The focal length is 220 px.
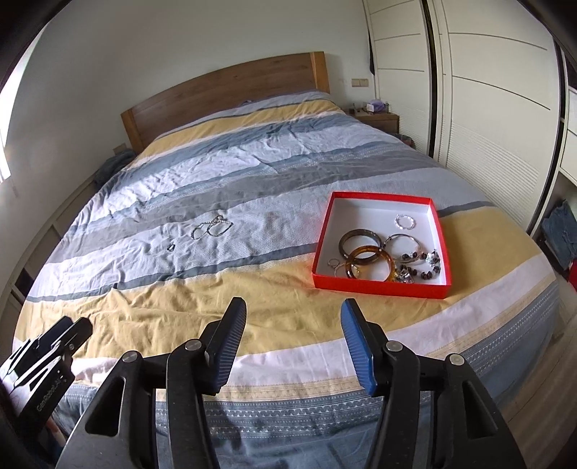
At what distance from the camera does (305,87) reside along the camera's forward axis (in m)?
1.516

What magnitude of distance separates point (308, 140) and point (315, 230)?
22.89 inches

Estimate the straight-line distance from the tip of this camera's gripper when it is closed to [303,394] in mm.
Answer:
147

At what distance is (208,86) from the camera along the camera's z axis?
4.487ft

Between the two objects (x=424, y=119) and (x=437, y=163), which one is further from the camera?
(x=424, y=119)

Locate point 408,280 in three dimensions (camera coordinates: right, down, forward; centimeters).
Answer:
(16.9, 5.1, 29.3)

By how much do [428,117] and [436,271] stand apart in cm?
143.8

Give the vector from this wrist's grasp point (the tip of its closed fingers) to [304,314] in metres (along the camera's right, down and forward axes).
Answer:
(0.014, 0.057, 0.161)

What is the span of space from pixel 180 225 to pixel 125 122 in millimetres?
1832

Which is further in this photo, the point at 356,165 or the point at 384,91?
the point at 384,91

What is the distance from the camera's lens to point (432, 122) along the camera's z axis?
45.09 inches

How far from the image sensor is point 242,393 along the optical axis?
20.9 cm

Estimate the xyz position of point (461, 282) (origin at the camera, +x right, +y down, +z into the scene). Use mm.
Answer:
(258, 57, 269)

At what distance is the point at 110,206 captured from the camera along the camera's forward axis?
30.19 inches

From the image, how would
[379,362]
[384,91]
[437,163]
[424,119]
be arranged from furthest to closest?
[384,91], [424,119], [437,163], [379,362]

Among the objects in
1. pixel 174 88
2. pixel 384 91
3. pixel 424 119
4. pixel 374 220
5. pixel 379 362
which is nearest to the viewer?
pixel 379 362

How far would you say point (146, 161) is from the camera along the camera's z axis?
1191 mm

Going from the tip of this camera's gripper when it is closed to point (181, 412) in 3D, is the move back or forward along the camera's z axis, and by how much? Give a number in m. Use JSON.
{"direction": "back", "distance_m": 0.088}

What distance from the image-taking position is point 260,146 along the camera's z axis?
872 millimetres

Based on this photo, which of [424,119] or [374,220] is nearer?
[374,220]

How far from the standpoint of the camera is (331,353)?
241 millimetres

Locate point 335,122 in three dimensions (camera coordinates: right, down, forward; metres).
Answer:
(0.219, -0.640, 1.021)

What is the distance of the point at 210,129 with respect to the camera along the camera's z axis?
49.66 inches

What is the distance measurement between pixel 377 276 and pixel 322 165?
15.61 inches

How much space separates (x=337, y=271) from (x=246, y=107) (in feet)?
4.997

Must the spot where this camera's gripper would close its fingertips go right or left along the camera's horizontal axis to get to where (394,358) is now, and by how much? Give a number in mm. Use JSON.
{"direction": "right", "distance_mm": 35}

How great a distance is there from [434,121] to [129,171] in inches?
83.88
